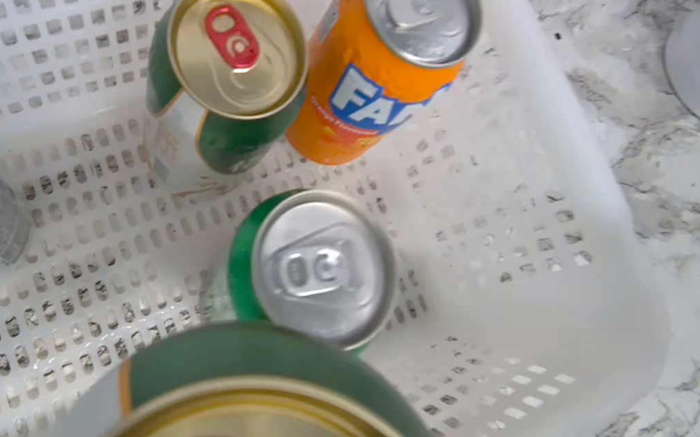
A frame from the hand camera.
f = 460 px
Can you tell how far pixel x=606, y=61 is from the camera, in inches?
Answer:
17.1 in
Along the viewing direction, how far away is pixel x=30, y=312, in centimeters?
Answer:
20.9 cm
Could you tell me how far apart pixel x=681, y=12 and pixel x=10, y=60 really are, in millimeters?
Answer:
533 mm
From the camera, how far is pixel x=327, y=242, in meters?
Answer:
0.166 m
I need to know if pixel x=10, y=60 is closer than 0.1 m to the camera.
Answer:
No
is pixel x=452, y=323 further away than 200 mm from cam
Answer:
Yes
